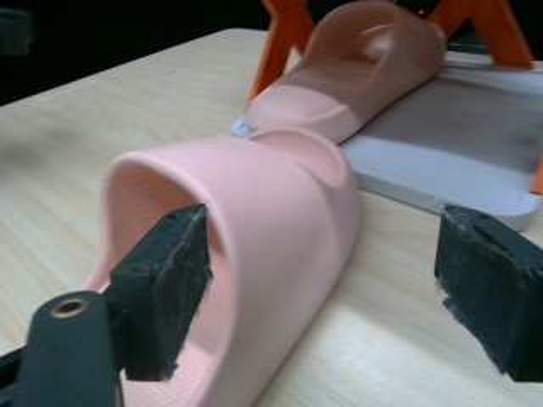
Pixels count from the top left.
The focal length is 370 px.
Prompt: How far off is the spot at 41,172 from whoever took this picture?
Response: Roughly 0.33 meters.

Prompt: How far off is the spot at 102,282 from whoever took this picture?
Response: Roughly 0.20 meters.

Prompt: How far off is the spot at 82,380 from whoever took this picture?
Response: Roughly 0.05 meters.

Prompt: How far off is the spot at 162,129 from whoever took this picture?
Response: Roughly 0.37 meters.

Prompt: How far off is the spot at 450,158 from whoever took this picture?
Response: Roughly 0.25 meters.

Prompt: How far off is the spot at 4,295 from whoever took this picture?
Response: Roughly 0.22 meters.

